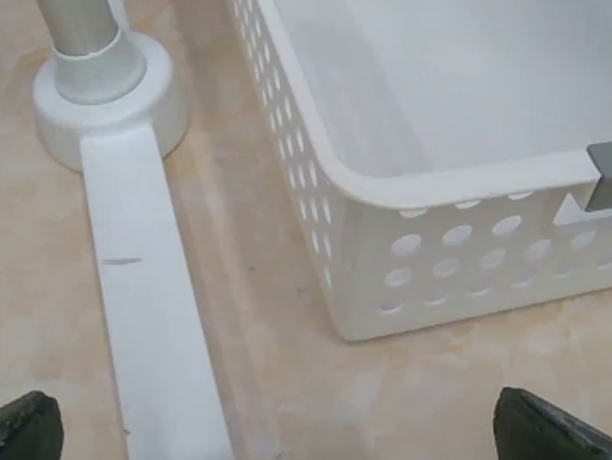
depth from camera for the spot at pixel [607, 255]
0.229 m.
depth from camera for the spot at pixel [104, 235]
0.253 m.
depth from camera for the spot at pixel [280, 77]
0.215 m.
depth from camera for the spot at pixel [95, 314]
0.254 m.
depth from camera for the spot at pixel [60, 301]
0.257 m.
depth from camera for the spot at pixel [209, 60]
0.342 m.
